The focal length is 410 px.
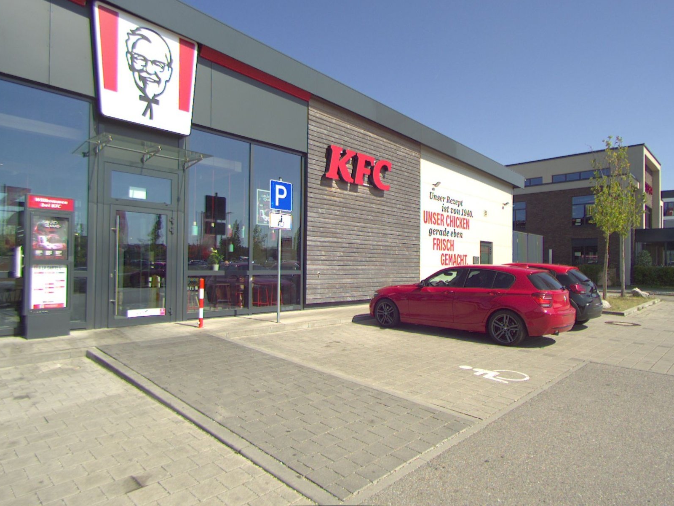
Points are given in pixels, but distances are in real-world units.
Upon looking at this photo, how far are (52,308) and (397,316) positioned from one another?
6.43 meters

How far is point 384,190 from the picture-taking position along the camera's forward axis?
45.0ft

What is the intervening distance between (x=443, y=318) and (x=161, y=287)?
577 centimetres

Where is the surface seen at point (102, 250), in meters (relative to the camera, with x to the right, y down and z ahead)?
(-4.36, -0.04, 7.77)

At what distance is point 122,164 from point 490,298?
742 centimetres

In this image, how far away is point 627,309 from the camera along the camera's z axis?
505 inches

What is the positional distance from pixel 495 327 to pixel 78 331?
735 cm

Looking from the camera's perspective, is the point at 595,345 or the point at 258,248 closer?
the point at 595,345

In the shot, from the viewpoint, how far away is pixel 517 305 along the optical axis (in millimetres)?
7309

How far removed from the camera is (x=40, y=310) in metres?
6.72

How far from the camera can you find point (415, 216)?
48.8 feet

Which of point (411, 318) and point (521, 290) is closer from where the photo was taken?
point (521, 290)

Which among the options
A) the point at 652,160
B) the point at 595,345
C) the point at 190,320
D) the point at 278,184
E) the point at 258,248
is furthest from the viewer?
the point at 258,248

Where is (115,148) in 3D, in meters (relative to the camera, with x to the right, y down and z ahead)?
(-4.25, -1.92, 8.03)

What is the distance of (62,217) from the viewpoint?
704cm

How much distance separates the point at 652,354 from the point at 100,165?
33.1 ft

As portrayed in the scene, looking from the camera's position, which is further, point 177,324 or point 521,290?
point 177,324

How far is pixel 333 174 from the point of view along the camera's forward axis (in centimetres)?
1170

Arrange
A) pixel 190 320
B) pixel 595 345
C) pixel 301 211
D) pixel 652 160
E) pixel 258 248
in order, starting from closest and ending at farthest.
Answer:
pixel 595 345, pixel 190 320, pixel 301 211, pixel 652 160, pixel 258 248

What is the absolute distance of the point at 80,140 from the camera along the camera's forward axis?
7.61 m

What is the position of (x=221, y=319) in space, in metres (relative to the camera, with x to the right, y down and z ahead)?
(-2.39, 1.34, 8.65)

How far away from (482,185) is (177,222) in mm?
14495

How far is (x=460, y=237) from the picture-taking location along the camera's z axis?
1754cm
